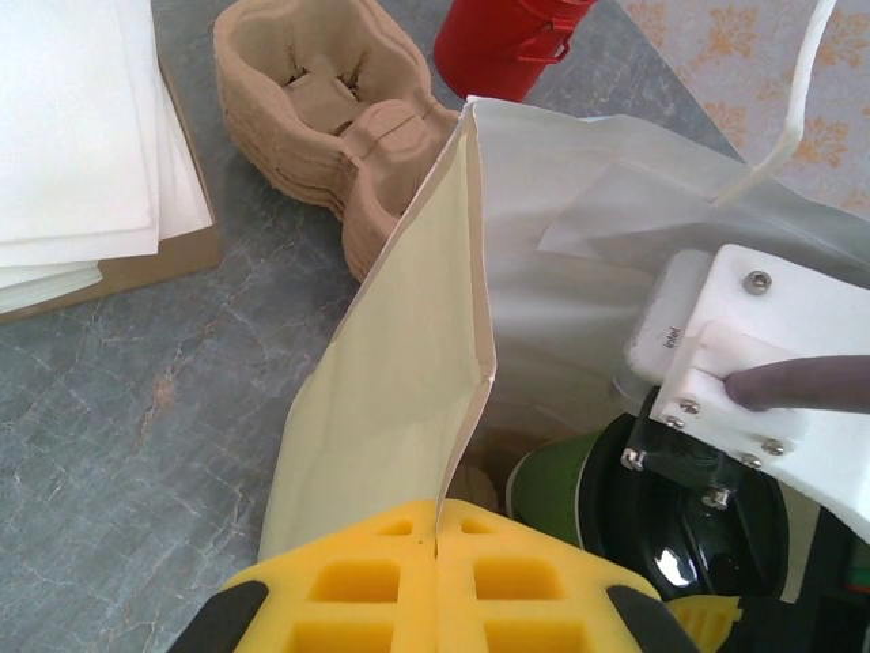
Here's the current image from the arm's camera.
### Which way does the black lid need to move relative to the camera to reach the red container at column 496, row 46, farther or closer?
farther

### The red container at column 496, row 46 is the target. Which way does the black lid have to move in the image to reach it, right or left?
left

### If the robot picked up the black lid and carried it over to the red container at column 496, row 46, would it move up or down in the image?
up

